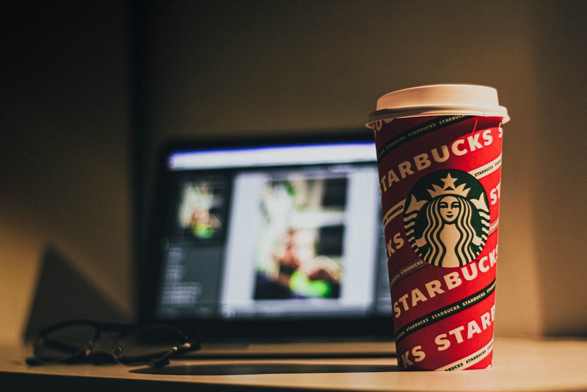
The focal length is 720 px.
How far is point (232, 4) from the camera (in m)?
0.777
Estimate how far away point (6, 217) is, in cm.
64.4
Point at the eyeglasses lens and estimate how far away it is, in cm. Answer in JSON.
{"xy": [149, 344], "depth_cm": 63.4}
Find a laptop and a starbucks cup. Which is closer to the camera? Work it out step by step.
Laptop: pixel (270, 246), depth ≈ 66.5 cm
Starbucks cup: pixel (440, 221), depth ≈ 46.0 cm
Compare the depths: 46.0 < 66.5
Answer: starbucks cup
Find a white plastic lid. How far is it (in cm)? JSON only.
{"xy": [439, 102], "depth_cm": 46.6}
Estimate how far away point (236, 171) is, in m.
0.691
